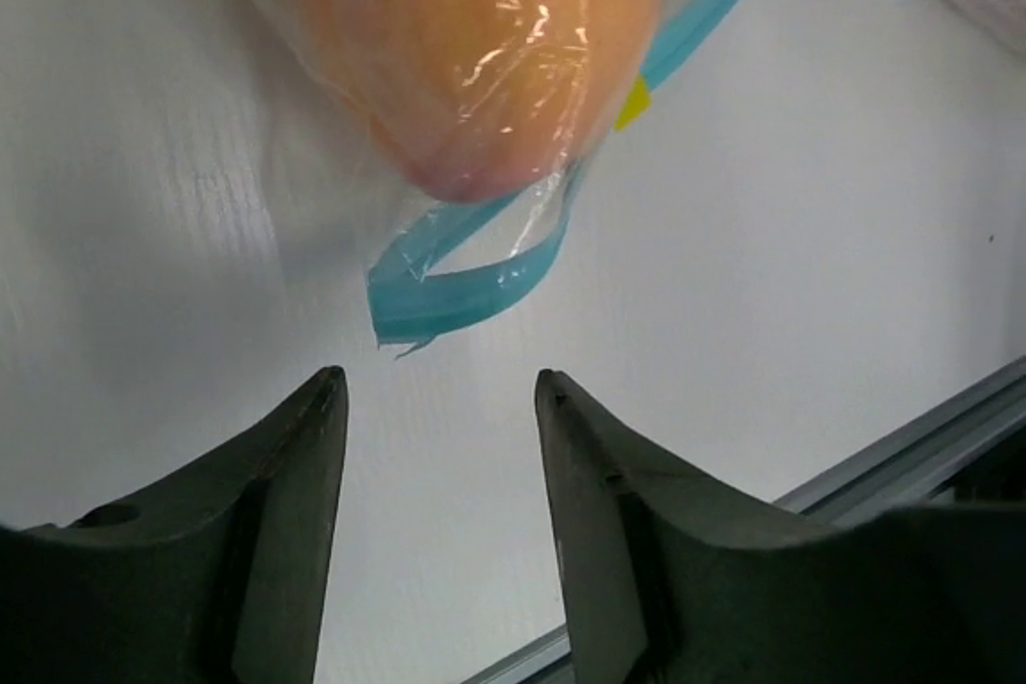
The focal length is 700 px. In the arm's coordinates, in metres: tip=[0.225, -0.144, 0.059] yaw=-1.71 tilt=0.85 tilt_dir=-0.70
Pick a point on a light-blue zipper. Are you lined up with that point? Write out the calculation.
Light-blue zipper: at (419, 303)
Spot straight below the gripper: (347, 339)
Offset right in the picture ≈ 0.001 m
Offset up in the picture ≈ 0.016 m
Picture right, in the arm's axes = (cos(yaw), sin(yaw)) = (cos(-1.71), sin(-1.71)) = (-0.139, -0.990)
Picture up, in the arm's axes = (-sin(yaw), cos(yaw)) = (0.990, -0.139)
Move = offset right × picture right + offset up × picture up = 0.001 × (-0.139, -0.990) + 0.016 × (0.990, -0.139) = (0.016, -0.003) m
New position = tip + move = (0.225, -0.144) + (0.016, -0.003) = (0.241, -0.147) m
Length of the move = √(0.016² + (-0.003)²) = 0.016 m
Lined up (within 0.02 m)? 0.016 < 0.02, so yes
